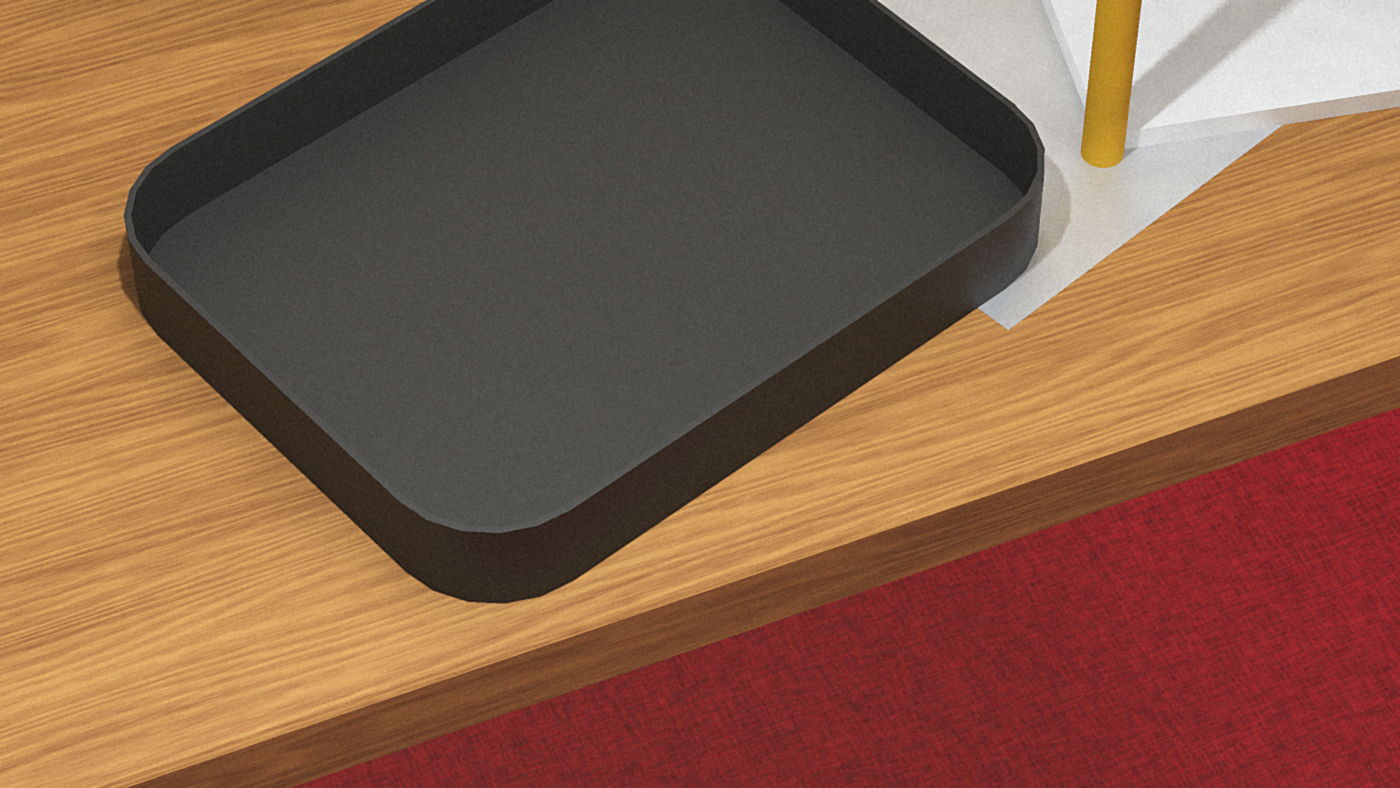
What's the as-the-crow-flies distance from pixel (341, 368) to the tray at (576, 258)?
About 8.4cm.
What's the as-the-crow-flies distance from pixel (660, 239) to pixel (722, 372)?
About 5.9cm.
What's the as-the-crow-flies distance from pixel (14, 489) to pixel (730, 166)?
About 24.9cm.
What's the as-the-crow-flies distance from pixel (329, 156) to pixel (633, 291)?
About 11.4cm.
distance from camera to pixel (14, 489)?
About 111.0cm.
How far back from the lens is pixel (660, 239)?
About 117.1cm.
